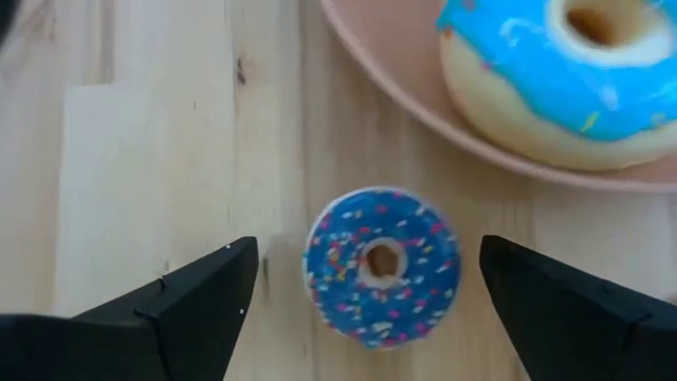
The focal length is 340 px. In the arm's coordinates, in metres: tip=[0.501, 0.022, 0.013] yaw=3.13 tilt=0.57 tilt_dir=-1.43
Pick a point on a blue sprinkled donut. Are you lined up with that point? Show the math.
Blue sprinkled donut: pixel (384, 308)
Where the gripper would land: (372, 254)
Error right in the picture ~ 0.003 m
Error up in the picture ~ -0.016 m
Picture right, in the arm's axes = (cos(yaw), sin(yaw)) = (cos(3.13), sin(3.13)) = (-1.000, 0.012)
Picture up, in the arm's axes = (-sin(yaw), cos(yaw)) = (-0.012, -1.000)
Move = error right * picture right + error up * picture up = 0.003 * (-1.000, 0.012) + (-0.016) * (-0.012, -1.000) = (-0.003, 0.016) m
Target = tip + move = (0.501, 0.022) + (-0.003, 0.016) = (0.498, 0.038) m
Distance to move = sqrt((-0.003)**2 + 0.016**2) = 0.016 m
Lined up (within 0.02 m)? 0.016 < 0.02, so yes
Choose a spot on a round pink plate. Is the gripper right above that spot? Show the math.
Round pink plate: pixel (384, 28)
Where the gripper would land: (372, 254)
Error right in the picture ~ 0.006 m
Error up in the picture ~ 0.079 m
Picture right, in the arm's axes = (cos(yaw), sin(yaw)) = (cos(3.13), sin(3.13)) = (-1.000, 0.012)
Picture up, in the arm's axes = (-sin(yaw), cos(yaw)) = (-0.012, -1.000)
Move = error right * picture right + error up * picture up = 0.006 * (-1.000, 0.012) + 0.079 * (-0.012, -1.000) = (-0.007, -0.079) m
Target = tip + move = (0.501, 0.022) + (-0.007, -0.079) = (0.494, -0.057) m
Distance to move = sqrt((-0.007)**2 + (-0.079)**2) = 0.079 m
Lined up (within 0.02 m)? 0.079 >= 0.02, so no
